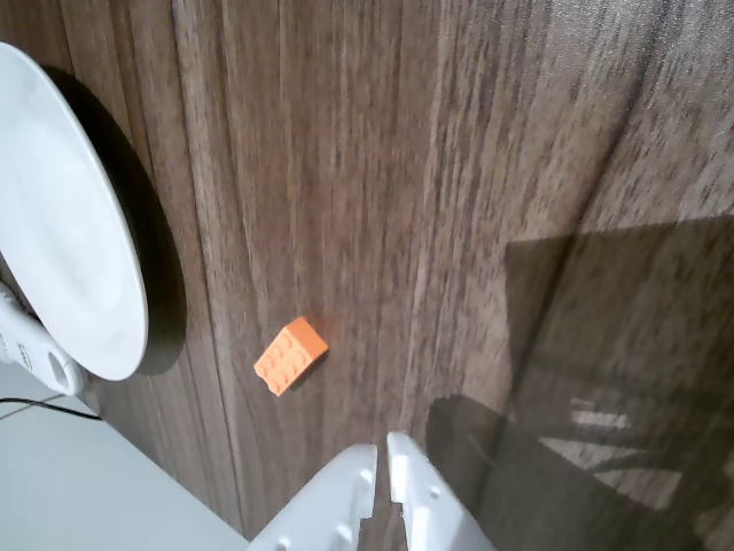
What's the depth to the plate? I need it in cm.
26.3

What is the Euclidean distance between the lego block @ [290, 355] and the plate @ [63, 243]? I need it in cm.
20.1

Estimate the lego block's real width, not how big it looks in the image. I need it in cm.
1.8

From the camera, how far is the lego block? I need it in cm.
15.8

